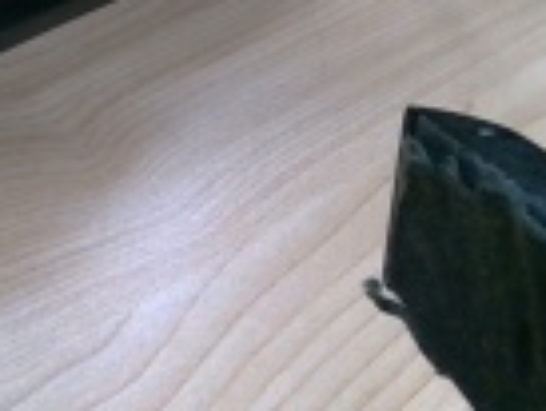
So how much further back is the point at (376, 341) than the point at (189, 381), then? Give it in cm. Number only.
3.5
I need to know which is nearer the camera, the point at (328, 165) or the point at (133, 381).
point at (133, 381)
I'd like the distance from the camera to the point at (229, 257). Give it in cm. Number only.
22.7
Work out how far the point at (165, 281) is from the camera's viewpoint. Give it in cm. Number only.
21.3
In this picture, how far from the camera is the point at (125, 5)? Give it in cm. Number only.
25.3
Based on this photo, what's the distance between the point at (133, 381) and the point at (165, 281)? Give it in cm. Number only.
2.8
